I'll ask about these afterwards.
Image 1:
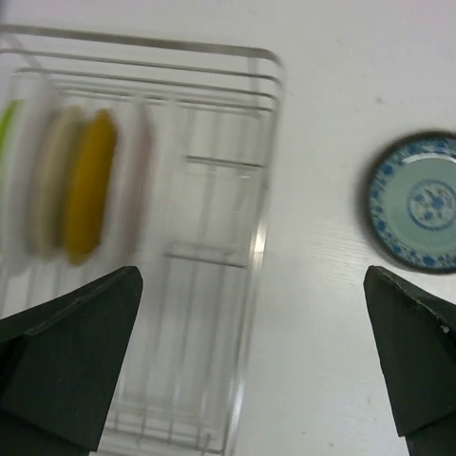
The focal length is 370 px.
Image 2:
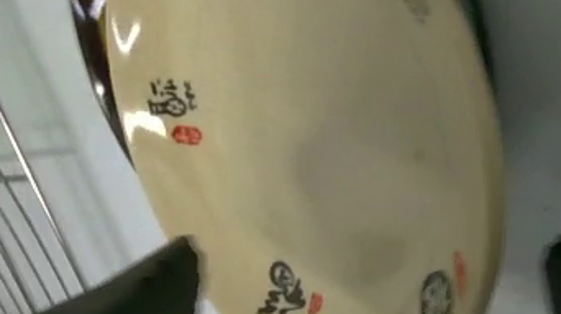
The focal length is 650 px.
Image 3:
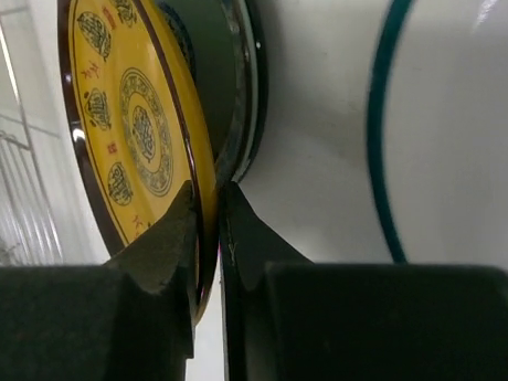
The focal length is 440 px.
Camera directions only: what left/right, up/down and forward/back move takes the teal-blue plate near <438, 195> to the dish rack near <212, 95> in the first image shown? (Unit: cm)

left 24.4 cm, up 11.8 cm, forward 3.8 cm

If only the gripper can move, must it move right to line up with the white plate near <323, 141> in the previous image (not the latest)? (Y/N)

N

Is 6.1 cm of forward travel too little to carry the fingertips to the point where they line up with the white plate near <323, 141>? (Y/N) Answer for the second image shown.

N

